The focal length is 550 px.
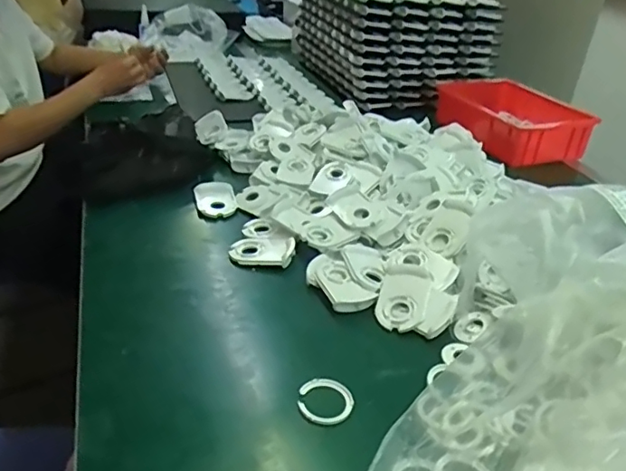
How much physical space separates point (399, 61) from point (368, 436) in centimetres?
102.6

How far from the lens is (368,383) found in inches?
21.84

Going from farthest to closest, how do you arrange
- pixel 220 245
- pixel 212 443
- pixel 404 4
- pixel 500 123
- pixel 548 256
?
pixel 404 4
pixel 500 123
pixel 220 245
pixel 548 256
pixel 212 443

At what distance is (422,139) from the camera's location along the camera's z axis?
1.050 metres

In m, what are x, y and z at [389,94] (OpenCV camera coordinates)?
(0.187, -0.344, 1.353)

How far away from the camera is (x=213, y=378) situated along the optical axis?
1.694 ft

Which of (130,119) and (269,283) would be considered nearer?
(269,283)

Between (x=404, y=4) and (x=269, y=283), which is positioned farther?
(x=404, y=4)

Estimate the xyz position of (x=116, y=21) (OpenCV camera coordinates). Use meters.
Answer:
(-0.632, -0.687, 1.775)

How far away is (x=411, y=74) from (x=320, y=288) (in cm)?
84.8

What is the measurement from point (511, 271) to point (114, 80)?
967 mm

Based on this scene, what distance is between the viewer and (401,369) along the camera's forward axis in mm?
573

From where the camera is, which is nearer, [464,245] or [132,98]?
[464,245]

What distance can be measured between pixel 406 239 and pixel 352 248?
7.4 cm

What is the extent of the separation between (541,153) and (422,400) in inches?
29.49

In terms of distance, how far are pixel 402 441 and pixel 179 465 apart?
0.177 metres

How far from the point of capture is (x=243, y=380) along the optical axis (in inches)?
20.87

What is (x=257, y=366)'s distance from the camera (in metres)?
0.556

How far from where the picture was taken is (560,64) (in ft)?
5.269

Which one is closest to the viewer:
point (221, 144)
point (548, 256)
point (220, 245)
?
point (548, 256)

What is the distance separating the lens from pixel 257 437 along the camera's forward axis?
0.474m

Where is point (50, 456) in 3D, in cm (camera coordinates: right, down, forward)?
(-56.3, 47.3, 118.3)

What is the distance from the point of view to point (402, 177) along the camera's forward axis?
0.858 metres
